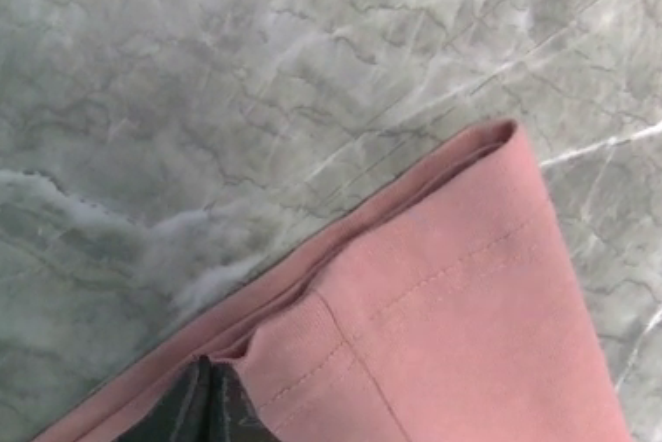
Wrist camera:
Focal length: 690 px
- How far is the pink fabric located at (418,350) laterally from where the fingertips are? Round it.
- right 5 centimetres
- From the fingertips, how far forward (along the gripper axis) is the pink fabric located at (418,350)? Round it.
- approximately 2 centimetres
